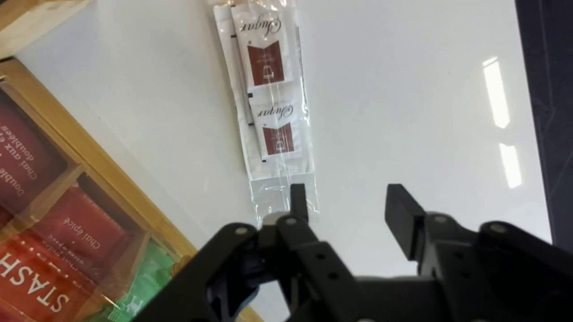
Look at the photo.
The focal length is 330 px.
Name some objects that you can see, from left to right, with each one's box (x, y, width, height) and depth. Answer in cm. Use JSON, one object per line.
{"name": "red tea bag packet", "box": [0, 90, 66, 124], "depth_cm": 19.6}
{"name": "red tea bag packet", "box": [0, 230, 95, 92], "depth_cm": 19.9}
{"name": "red tea bag packet", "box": [33, 184, 97, 98], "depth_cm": 21.5}
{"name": "green tea bag packet", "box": [88, 241, 87, 81], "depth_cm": 24.2}
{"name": "clear plastic condiment packet", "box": [208, 0, 111, 225], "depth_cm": 23.1}
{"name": "white sugar packet", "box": [214, 6, 39, 119], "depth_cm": 21.3}
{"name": "white sugar packet", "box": [231, 3, 64, 88], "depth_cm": 21.6}

